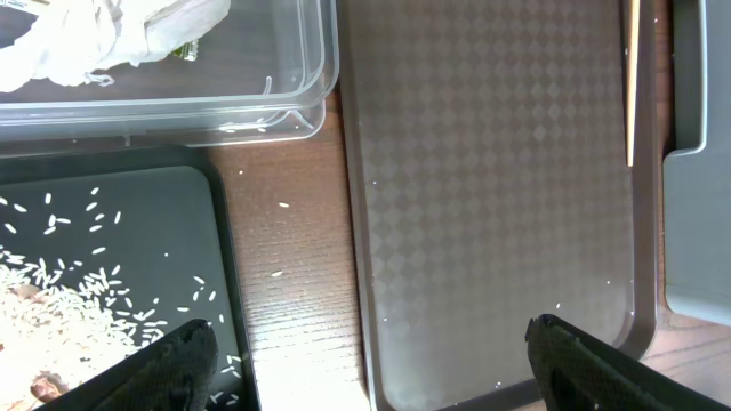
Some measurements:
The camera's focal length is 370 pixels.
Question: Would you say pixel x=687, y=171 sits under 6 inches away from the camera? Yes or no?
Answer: no

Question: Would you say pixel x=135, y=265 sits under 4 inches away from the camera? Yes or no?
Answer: no

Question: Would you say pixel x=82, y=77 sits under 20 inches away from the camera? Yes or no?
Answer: yes

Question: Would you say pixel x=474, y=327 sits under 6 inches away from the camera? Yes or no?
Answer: no

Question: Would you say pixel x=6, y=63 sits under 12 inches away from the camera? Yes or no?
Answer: yes

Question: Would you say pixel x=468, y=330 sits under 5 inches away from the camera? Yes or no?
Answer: no

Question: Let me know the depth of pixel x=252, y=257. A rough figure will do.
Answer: It's 10 inches away.

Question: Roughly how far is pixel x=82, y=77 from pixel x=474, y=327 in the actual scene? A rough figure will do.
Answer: approx 12 inches

